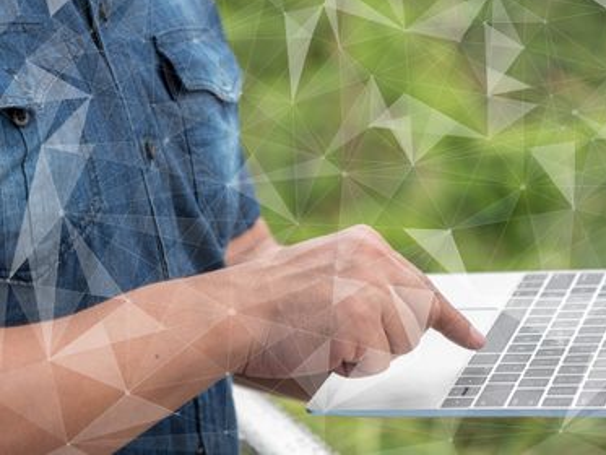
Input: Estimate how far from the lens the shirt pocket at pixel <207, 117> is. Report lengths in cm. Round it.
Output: 171 centimeters
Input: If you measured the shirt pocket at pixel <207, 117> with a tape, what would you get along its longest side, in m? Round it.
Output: 0.15 meters
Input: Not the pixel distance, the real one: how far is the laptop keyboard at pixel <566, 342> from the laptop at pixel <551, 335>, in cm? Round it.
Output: 2 centimeters
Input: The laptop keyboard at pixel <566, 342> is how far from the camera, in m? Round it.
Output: 1.45 meters
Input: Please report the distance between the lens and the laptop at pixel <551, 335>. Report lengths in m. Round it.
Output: 1.47 meters
